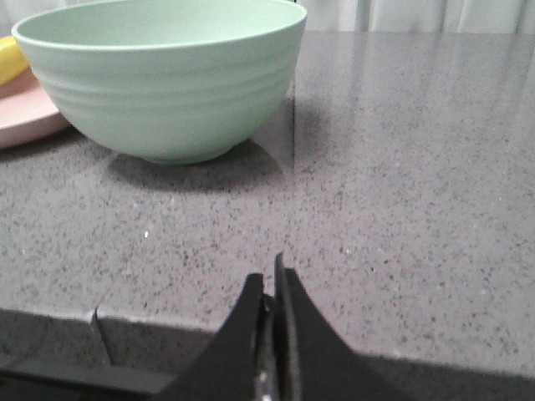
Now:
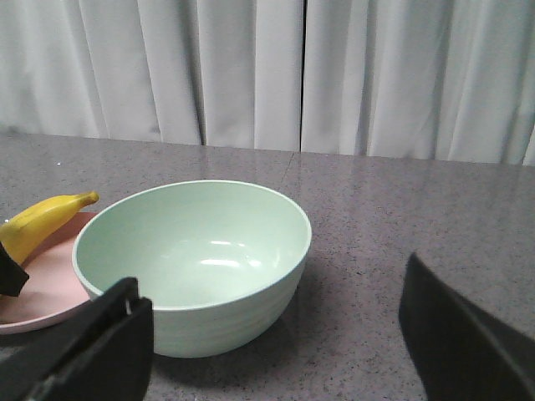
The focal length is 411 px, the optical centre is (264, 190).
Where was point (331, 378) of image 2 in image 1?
[330, 182]
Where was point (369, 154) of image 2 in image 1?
[371, 28]
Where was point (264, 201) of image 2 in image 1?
[251, 14]
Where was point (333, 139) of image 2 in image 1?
[332, 12]
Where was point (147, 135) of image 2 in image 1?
hidden
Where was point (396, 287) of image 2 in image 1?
[404, 117]
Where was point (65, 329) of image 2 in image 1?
on the gripper
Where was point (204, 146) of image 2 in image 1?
hidden
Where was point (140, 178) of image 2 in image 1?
hidden
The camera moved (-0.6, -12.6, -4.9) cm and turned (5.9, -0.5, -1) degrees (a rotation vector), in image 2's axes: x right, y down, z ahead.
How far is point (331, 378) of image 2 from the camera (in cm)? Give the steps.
Match in image 1: (330, 182)
Lens distortion: small
Corrected for the turn = (330, 182) rotated by (-5.9, 0.5, 1) degrees = (334, 226)
Disparity in y = 226 - 378 = -152 px
Pixels from centre = 226 - 190 = 36 px
Depth = (focal length * move down - pixels from centre * move ahead) / disparity = (411 * (-12.6) - 36 * (-4.9)) / (-152) = (-5178.6 - (-176.4)) / (-152) = -5002.2 / (-152) = 32.9 cm
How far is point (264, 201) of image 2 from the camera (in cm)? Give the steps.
Match in image 1: (251, 14)
Lens distortion: small
Corrected for the turn = (251, 14) rotated by (-5.9, 0.5, 1) degrees = (258, 62)
Disparity in y = 62 - 201 = -139 px
Pixels from centre = 62 - 190 = -128 px
Depth = (focal length * move down - pixels from centre * move ahead) / disparity = (411 * (-12.6) - (-128) * (-4.9)) / (-139) = (-5178.6 - 627.2) / (-139) = -5805.8 / (-139) = 41.8 cm
